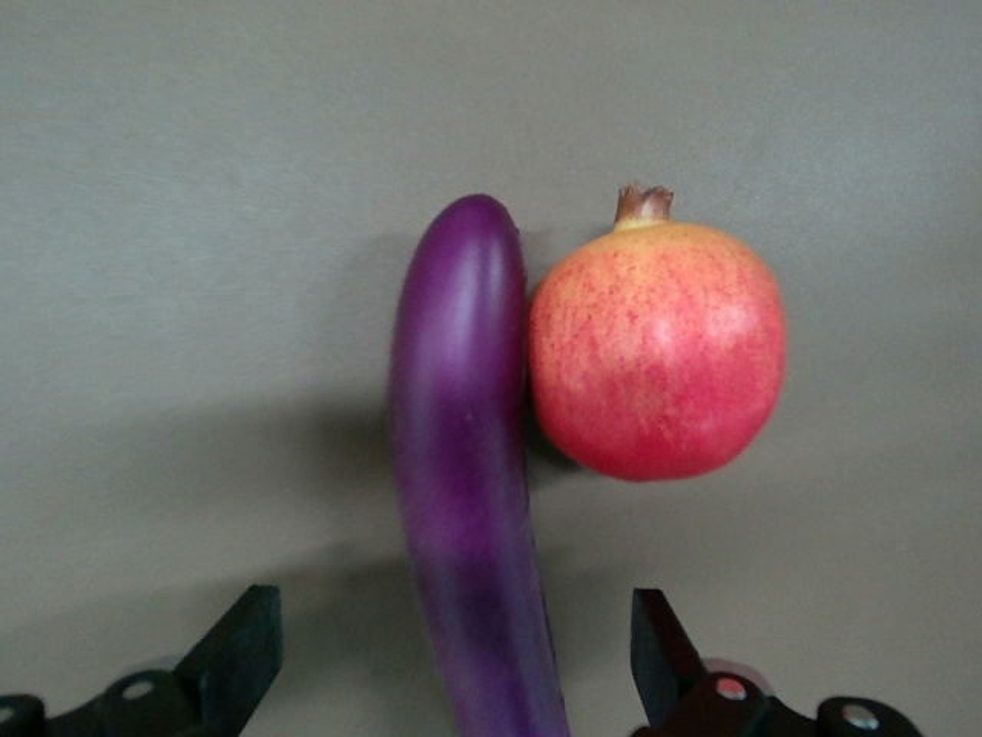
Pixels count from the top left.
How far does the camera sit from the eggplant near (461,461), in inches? 6.6in
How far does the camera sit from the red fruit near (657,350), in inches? 5.8in
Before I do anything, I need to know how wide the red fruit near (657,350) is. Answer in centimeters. 7.1cm
